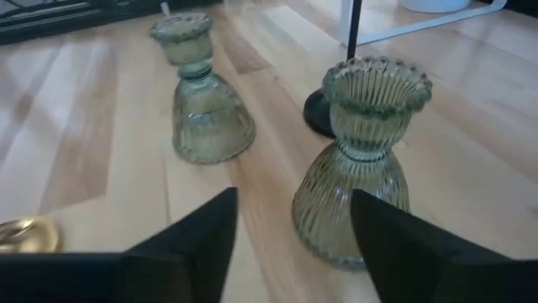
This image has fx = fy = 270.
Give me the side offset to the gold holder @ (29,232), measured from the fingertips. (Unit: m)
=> 0.168 m left
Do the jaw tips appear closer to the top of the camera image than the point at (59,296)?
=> Yes
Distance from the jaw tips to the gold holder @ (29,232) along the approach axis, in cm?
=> About 5.1 cm
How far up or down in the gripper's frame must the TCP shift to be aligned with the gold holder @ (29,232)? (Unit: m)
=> 0.056 m down
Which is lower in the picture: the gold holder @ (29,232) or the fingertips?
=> The gold holder @ (29,232)
